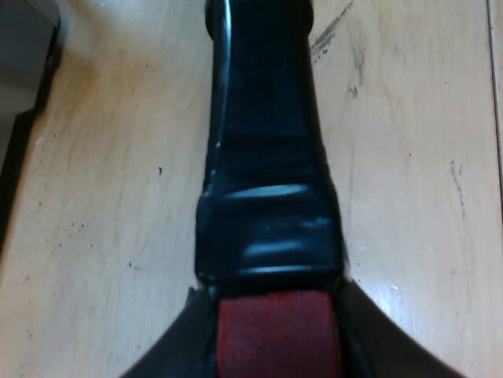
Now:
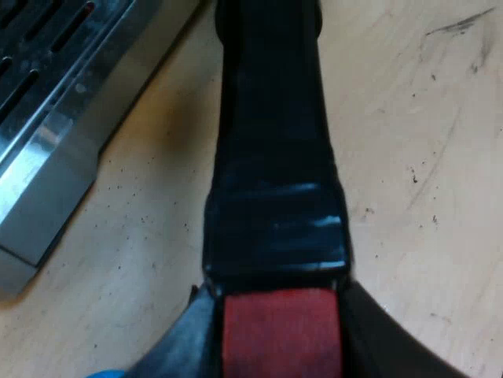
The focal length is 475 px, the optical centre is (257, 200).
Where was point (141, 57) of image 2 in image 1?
out of view
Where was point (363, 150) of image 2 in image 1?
hidden
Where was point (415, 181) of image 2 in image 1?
hidden
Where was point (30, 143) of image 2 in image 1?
out of view
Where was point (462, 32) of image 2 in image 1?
[325, 51]
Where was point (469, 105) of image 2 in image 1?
[362, 140]
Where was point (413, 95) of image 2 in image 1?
hidden
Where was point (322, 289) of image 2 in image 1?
on the gripper
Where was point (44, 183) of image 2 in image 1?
out of view
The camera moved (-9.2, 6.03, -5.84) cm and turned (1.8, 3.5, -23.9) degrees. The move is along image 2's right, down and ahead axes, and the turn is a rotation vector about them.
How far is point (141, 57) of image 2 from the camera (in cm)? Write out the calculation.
In image 1: out of view, so can't triangulate
Depth ≈ 26.3 cm
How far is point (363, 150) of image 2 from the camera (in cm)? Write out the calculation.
In image 1: hidden, so can't triangulate
Depth ≈ 29.6 cm
